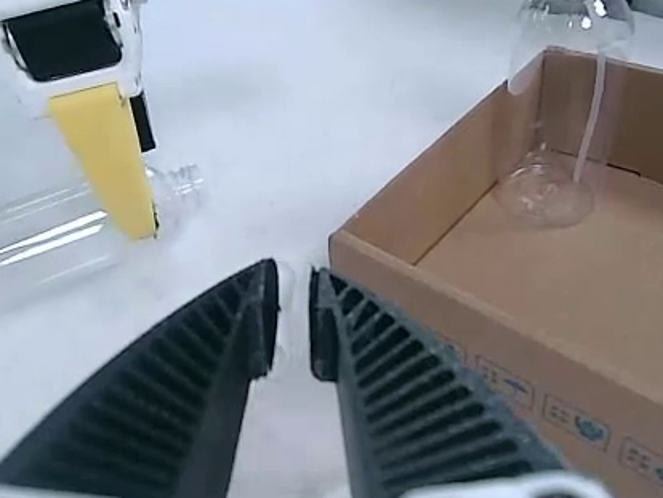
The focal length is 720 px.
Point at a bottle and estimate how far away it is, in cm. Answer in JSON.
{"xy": [554, 138], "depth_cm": 30.3}
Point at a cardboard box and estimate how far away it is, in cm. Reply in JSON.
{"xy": [650, 330], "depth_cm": 26.4}
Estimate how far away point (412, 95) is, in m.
0.401
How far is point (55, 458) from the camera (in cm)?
8.6
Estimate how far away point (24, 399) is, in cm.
25.8
